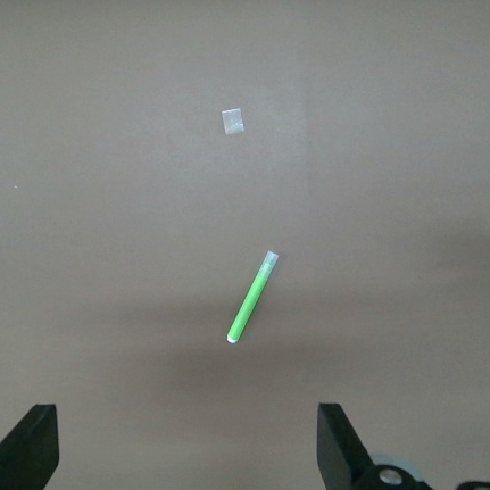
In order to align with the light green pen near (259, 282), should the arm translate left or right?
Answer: I'd say right.
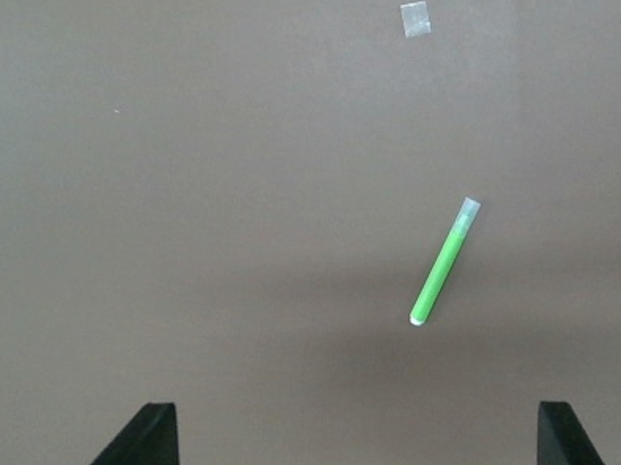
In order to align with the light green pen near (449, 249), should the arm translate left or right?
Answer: I'd say right.
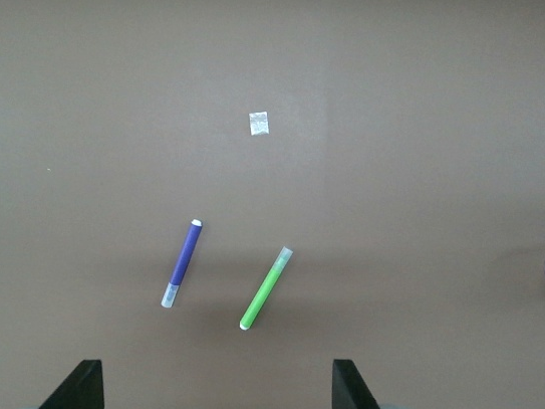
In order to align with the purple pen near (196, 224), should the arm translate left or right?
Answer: I'd say left.
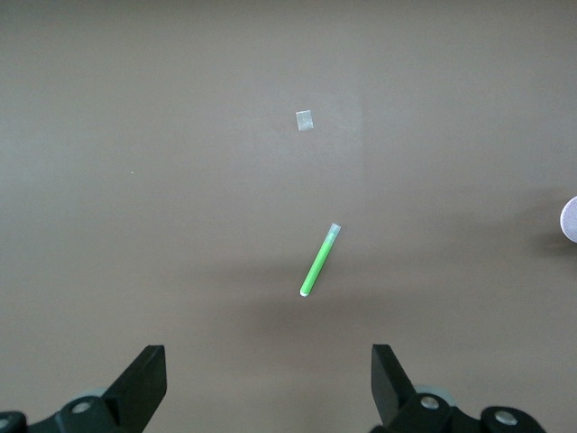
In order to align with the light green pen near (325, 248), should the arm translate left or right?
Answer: I'd say right.
